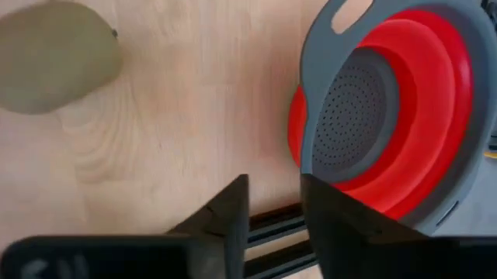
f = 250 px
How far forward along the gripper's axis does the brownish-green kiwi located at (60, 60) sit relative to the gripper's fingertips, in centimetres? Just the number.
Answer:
5.9
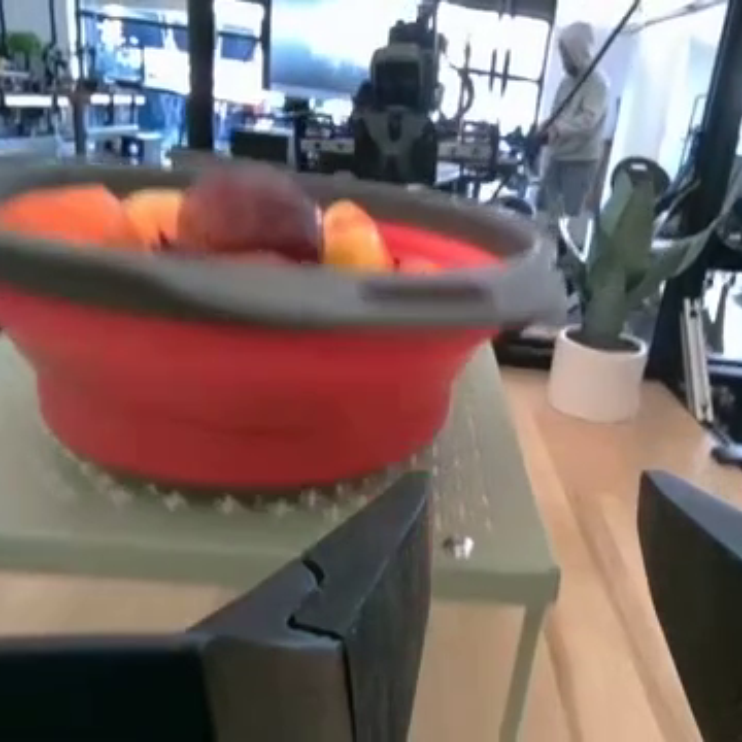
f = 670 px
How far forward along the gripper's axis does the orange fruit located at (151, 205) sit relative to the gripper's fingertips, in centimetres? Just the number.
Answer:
15.3
